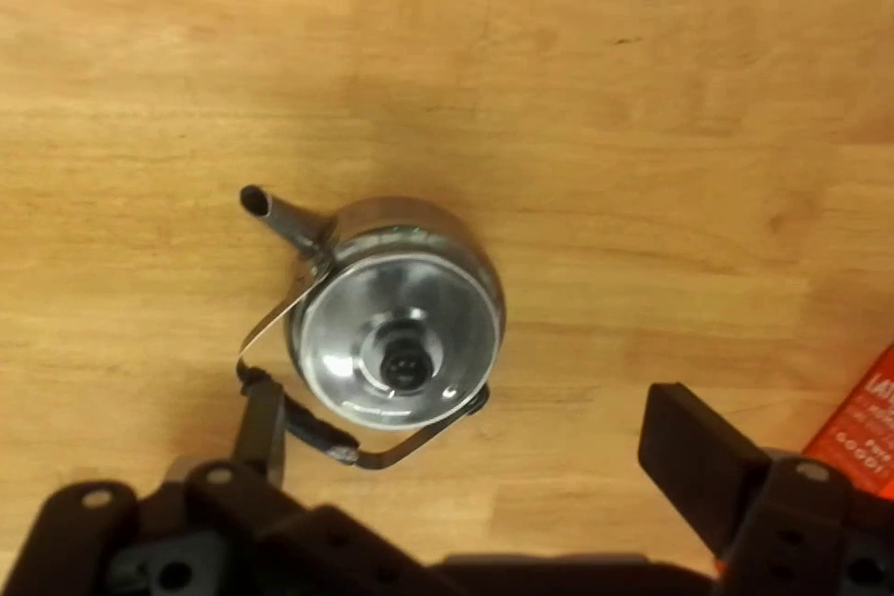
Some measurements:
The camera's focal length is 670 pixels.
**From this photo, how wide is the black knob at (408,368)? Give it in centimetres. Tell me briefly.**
About 2.4 centimetres across.

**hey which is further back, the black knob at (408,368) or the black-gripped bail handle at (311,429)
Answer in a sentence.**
The farther one is the black-gripped bail handle.

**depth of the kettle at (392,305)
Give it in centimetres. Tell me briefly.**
Close to 30.9 centimetres.

